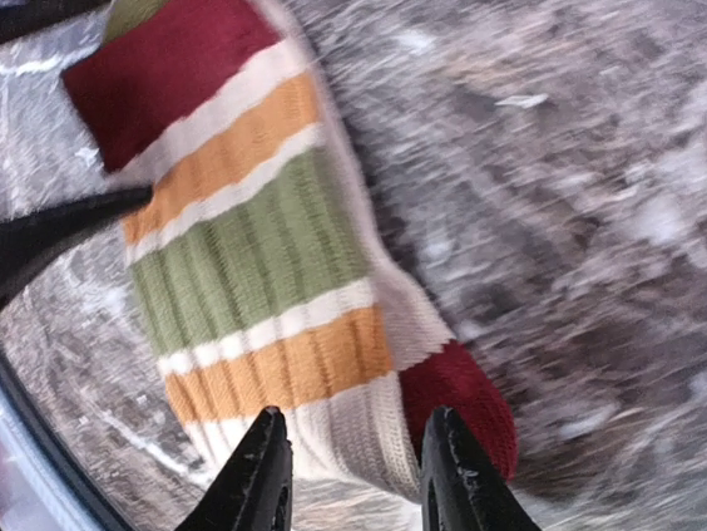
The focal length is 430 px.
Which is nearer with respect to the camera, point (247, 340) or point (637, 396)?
point (637, 396)

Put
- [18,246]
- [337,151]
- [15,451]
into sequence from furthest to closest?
[15,451] > [337,151] > [18,246]

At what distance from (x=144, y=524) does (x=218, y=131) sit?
8.07 inches

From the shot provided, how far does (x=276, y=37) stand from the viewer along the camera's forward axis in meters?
0.103

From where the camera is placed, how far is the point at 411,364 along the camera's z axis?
0.096 meters

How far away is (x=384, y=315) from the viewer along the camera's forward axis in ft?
0.318

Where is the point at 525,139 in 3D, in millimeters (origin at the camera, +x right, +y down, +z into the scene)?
(38, -28, 87)

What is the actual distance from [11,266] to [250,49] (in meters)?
0.080

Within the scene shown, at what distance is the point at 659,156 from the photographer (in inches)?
2.92

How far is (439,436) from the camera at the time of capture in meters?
0.069

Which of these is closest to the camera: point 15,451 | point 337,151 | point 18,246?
point 18,246

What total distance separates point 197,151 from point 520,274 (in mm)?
91

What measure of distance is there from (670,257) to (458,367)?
55 mm

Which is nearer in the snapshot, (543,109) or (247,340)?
(543,109)

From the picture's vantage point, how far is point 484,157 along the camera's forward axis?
0.300ft

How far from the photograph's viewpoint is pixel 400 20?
0.094 meters

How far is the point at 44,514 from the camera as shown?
269mm

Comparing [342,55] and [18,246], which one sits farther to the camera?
[342,55]

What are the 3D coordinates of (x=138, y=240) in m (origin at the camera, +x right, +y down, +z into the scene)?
(-0.070, -0.009, 0.128)

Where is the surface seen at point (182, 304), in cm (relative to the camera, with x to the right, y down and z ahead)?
(-5.0, 1.1, 12.0)

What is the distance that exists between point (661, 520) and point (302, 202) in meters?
0.126

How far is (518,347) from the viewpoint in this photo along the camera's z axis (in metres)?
0.093
